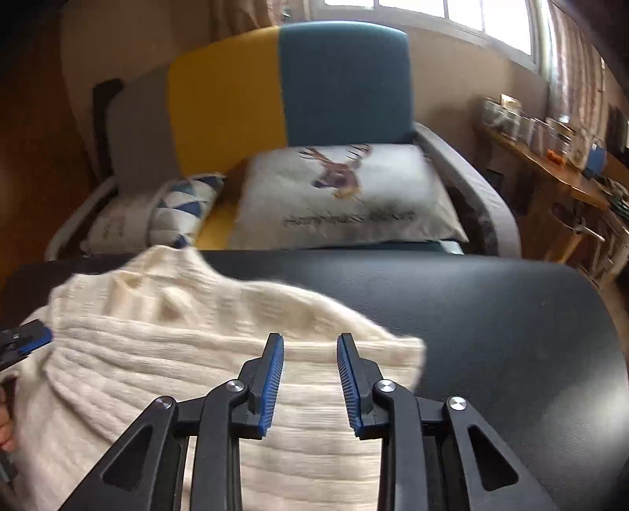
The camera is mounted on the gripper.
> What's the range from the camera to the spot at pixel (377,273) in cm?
21.4 cm
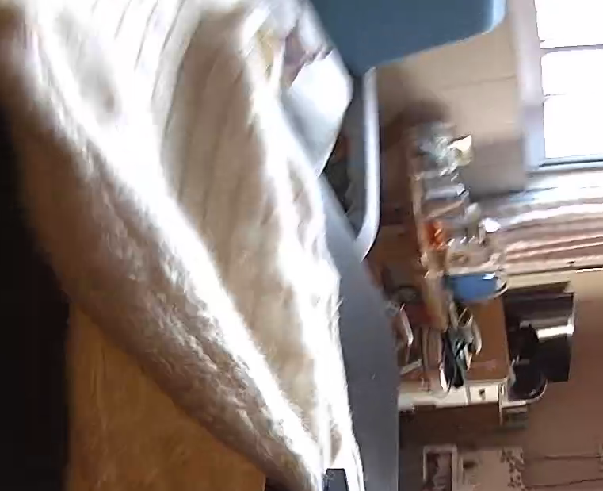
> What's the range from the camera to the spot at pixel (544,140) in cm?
163.2 cm
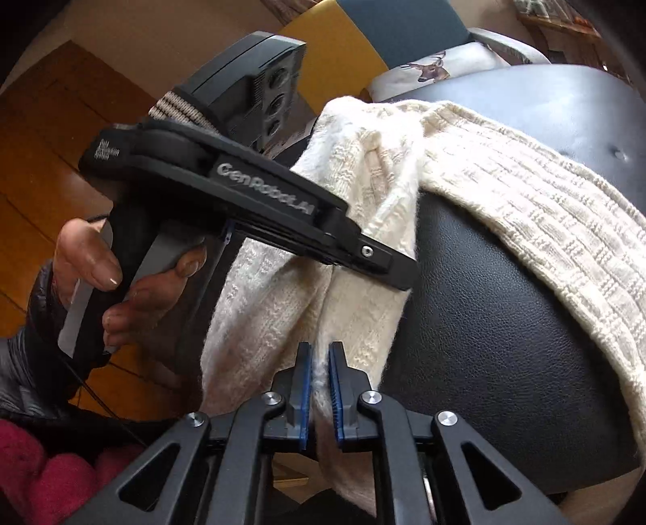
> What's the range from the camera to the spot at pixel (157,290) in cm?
8.9 cm
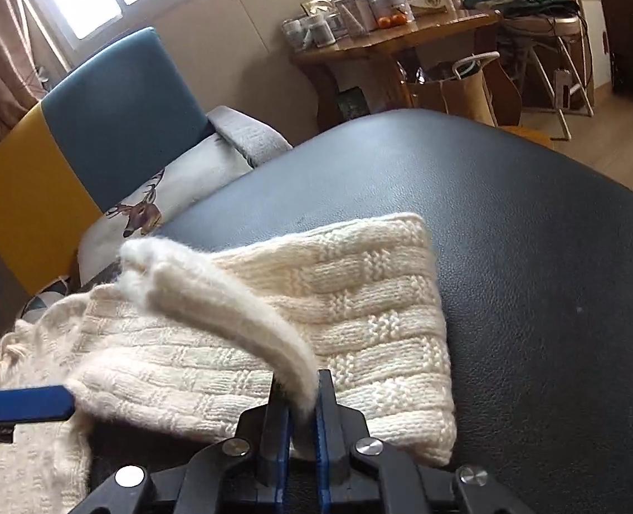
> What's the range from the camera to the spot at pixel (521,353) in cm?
13.1 cm
